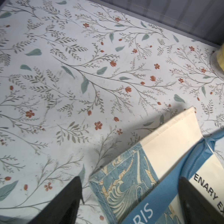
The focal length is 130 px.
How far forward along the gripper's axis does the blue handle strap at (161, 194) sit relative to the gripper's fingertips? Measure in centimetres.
6.9 centimetres
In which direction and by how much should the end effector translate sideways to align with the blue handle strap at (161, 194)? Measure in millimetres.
56 millimetres to the right
